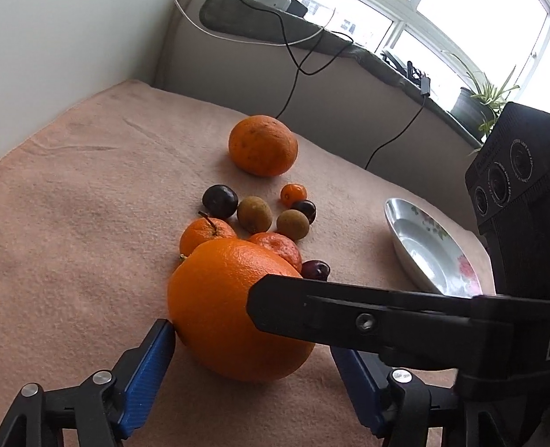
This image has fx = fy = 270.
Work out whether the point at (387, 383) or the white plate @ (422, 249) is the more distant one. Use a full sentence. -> From the camera's viewpoint, the farther of the point at (387, 383) and the white plate @ (422, 249) is the white plate @ (422, 249).
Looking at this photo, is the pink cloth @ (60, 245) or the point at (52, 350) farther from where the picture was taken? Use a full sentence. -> From the camera's viewpoint, the farther of the pink cloth @ (60, 245) and the point at (52, 350) is the pink cloth @ (60, 245).
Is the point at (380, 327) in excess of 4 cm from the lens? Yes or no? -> yes
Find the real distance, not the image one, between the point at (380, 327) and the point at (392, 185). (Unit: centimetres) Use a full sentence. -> The vector from the point at (380, 327) to the point at (392, 185) has a length of 45.4 cm.
